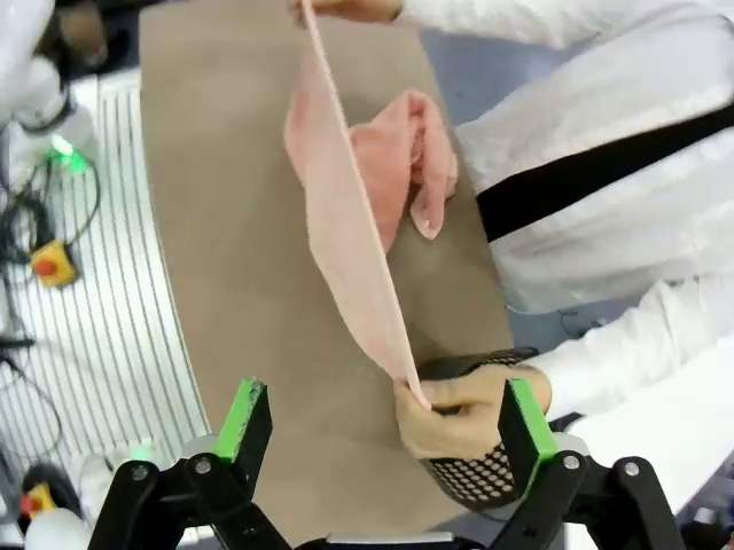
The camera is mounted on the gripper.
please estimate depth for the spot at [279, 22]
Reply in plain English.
Relative to the camera, the spot at [279, 22] sits at a depth of 726 mm.
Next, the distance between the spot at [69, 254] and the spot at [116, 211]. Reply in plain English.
The real-world distance between the spot at [69, 254] and the spot at [116, 211] is approximately 139 mm.
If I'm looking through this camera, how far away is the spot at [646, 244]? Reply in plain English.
The camera is separated from the spot at [646, 244] by 495 mm.
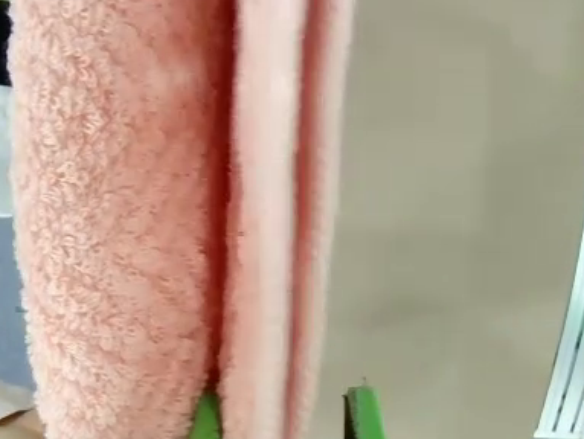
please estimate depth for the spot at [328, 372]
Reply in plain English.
Relative to the camera, the spot at [328, 372] sits at a depth of 583 mm.
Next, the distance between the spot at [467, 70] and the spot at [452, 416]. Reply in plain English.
The real-world distance between the spot at [467, 70] and the spot at [452, 416] is approximately 371 mm.
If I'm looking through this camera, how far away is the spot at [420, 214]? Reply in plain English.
The camera is separated from the spot at [420, 214] by 541 mm.
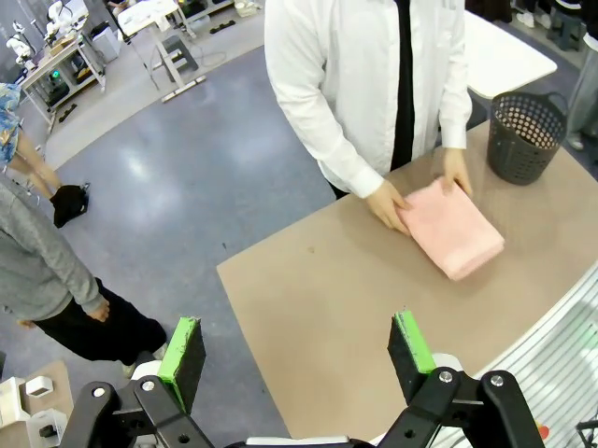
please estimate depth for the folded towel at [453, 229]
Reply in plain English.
Relative to the camera, the folded towel at [453, 229] sits at a depth of 780 mm.
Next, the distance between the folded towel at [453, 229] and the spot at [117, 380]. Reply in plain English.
The real-world distance between the folded towel at [453, 229] and the spot at [117, 380] is approximately 1936 mm.
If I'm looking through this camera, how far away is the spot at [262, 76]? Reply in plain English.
The camera is separated from the spot at [262, 76] by 2877 mm.
